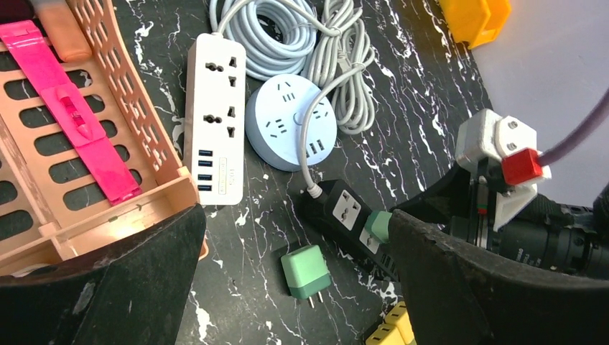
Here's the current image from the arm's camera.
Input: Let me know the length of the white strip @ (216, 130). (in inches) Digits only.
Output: 6.2
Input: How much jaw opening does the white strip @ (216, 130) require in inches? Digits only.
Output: 2.1
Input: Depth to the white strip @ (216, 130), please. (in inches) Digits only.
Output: 11.2
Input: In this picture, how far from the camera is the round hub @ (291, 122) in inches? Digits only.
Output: 13.5
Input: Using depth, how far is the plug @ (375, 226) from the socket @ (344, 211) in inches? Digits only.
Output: 1.5
